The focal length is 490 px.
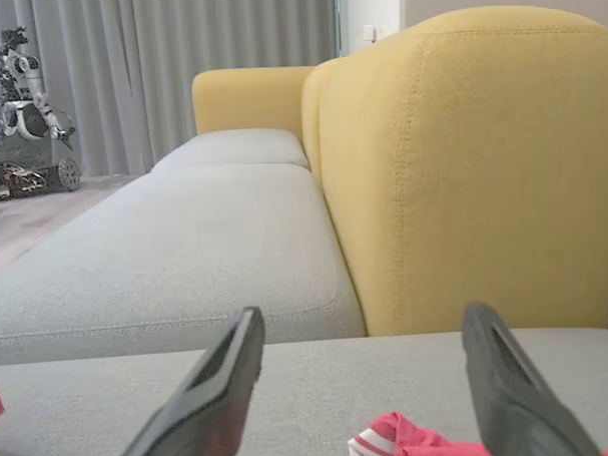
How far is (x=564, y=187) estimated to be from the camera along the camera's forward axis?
52.2 cm

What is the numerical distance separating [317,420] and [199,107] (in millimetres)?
2829

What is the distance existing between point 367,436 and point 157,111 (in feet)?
12.31

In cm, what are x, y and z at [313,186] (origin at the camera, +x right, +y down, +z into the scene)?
(2.7, -11.1, 138.3)

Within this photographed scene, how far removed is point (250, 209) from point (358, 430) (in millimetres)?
718

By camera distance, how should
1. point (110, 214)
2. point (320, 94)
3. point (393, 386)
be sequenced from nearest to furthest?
point (393, 386), point (110, 214), point (320, 94)

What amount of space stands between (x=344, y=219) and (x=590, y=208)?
1.385 feet

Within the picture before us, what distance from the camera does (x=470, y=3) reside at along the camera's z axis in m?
1.14

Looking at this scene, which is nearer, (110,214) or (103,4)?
(110,214)

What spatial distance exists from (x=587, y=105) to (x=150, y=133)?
3591mm

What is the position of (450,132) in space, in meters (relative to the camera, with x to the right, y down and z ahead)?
(0.152, -0.098, 0.512)

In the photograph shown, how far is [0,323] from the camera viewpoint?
0.63 metres

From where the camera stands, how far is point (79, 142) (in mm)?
3731

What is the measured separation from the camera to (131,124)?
3748mm

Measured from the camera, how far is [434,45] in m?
0.52

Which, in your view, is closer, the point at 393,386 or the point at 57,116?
the point at 393,386

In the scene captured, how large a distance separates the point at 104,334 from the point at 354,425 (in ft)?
1.31

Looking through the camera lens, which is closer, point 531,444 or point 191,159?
point 531,444

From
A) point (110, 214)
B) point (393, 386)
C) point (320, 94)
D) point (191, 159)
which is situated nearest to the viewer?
point (393, 386)

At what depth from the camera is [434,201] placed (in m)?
0.53

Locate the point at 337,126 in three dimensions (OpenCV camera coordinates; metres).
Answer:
(0.068, -0.200, 1.014)

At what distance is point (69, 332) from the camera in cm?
61.6

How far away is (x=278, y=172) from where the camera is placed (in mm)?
1466
